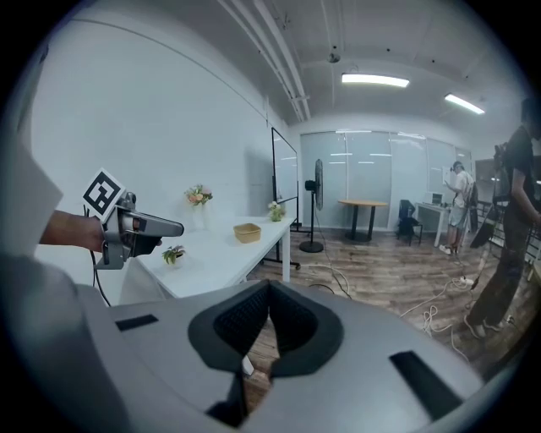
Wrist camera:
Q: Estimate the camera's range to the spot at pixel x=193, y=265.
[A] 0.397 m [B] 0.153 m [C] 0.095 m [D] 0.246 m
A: A
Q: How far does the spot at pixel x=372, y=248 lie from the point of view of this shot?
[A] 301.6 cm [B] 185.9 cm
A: B
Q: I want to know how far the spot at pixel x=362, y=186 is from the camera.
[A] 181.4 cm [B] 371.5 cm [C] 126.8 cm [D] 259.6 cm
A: D
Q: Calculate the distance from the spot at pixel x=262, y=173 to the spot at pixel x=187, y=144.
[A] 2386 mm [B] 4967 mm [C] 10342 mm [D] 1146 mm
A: D
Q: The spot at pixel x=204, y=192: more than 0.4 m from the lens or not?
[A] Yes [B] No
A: A
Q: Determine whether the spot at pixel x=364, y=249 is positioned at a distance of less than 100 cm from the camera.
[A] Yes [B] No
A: B
